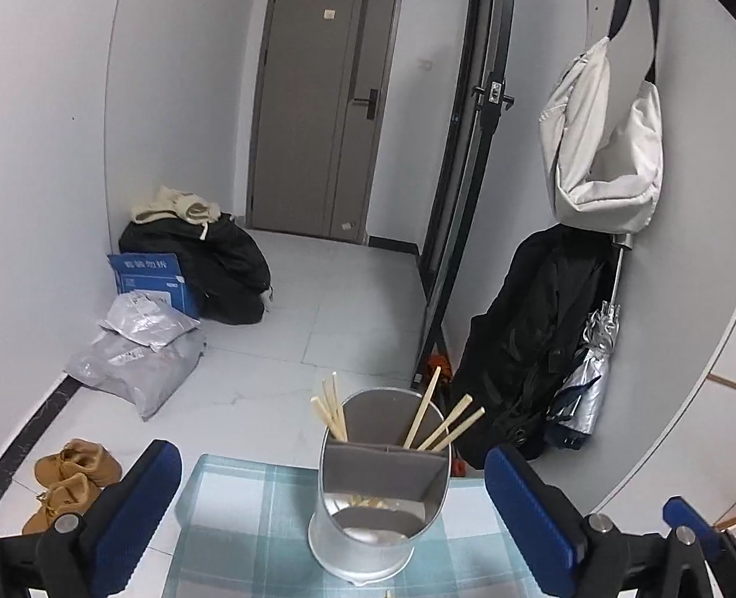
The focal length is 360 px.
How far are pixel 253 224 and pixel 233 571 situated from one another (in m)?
2.530

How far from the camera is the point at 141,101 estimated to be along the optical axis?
1.029 metres

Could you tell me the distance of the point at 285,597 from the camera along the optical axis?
0.254 m

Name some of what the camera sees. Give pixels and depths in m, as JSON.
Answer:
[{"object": "black coat", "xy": [536, 345], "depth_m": 0.484}, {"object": "blue box", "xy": [153, 281], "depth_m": 1.119}, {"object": "silver utensil holder", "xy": [378, 498], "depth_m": 0.297}]

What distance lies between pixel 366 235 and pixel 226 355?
1.580m

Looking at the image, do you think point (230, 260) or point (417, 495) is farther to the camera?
point (230, 260)

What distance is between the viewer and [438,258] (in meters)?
2.155

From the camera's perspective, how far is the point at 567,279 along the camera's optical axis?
464 mm

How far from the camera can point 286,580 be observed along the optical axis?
27.2 cm

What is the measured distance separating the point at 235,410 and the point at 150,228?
708 millimetres

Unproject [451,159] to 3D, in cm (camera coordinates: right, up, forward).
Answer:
(50.4, 83.9, 200.6)

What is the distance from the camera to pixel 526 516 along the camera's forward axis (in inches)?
2.92

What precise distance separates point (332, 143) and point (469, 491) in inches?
90.60

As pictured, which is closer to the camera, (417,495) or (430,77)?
(417,495)

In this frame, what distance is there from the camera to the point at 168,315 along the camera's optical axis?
1.096 meters

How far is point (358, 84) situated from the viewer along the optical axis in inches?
82.14

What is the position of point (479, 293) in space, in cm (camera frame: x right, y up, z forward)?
(36.5, 2.5, 115.0)

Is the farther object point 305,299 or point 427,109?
point 427,109
